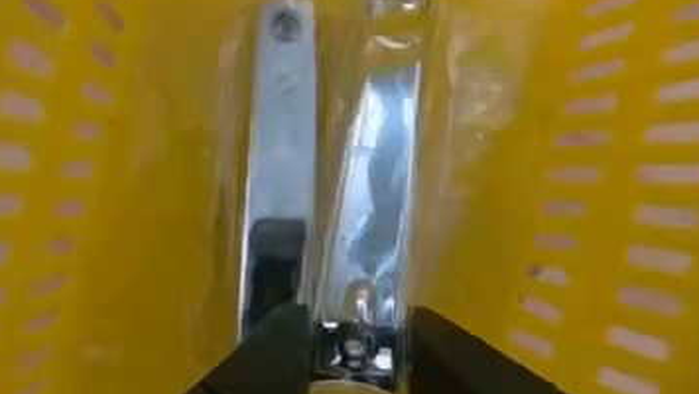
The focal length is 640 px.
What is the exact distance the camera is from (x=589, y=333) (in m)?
0.117

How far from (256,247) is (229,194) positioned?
2.1 centimetres

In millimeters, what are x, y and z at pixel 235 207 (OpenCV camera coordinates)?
(-23, 2, 129)

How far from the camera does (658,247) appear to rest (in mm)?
108

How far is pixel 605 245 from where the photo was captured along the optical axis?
118 millimetres

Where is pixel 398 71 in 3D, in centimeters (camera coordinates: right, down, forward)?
(0.8, -2.2, 11.3)

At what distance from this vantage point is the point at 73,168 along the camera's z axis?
0.111 meters

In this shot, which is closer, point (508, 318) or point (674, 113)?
point (674, 113)

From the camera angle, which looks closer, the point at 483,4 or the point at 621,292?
the point at 621,292

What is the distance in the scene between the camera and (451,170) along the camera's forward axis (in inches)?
5.37

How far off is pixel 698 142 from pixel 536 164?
37 mm

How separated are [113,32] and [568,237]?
0.312 feet

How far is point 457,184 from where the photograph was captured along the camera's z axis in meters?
0.137

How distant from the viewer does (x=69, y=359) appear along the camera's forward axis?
11.7 cm

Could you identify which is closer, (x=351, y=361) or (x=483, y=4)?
(x=351, y=361)

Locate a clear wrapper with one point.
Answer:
(382,158)

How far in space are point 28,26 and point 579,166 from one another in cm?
10.1

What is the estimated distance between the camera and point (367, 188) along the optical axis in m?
0.111
